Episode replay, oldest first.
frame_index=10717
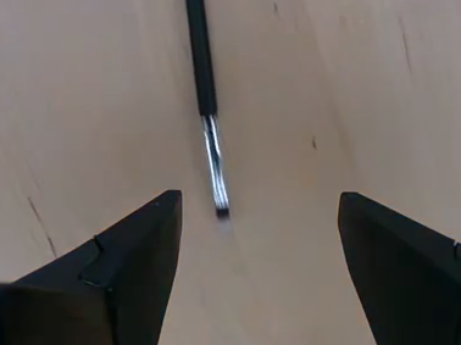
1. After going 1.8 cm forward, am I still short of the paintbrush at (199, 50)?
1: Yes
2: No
1
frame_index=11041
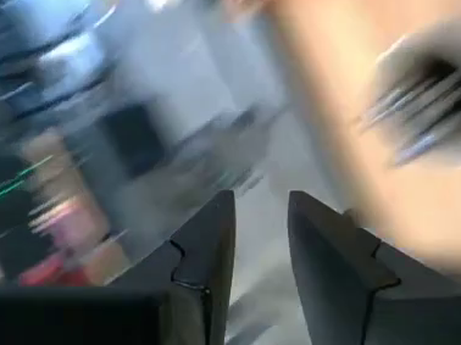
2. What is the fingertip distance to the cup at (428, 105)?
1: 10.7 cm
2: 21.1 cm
2
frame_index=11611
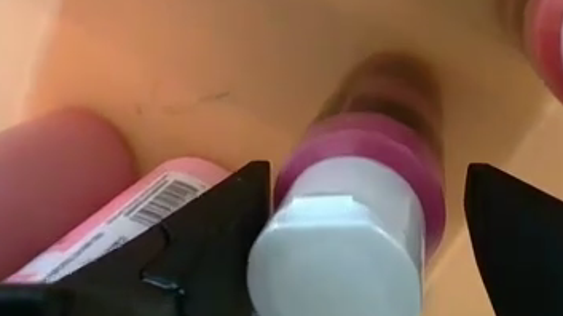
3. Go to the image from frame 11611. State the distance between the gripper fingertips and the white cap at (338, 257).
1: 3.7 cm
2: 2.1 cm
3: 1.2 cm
1
